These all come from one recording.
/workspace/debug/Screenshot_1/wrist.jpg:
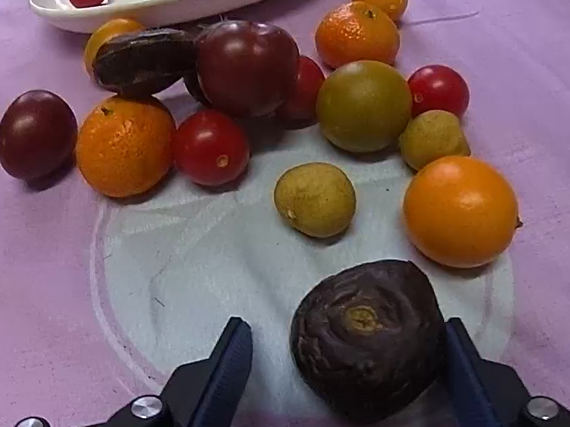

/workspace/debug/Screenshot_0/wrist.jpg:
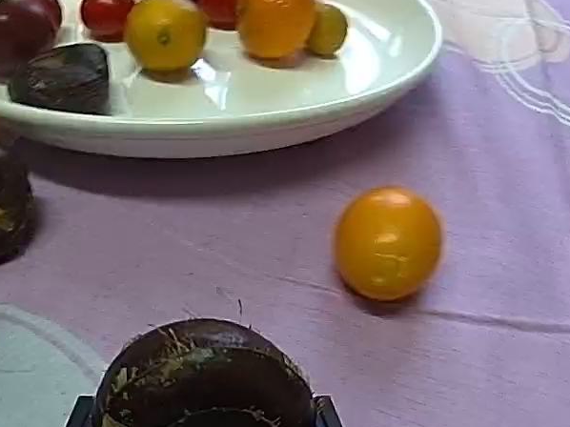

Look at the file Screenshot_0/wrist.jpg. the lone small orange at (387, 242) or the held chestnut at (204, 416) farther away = the lone small orange
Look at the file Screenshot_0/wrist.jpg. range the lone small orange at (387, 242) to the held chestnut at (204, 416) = 3.6in
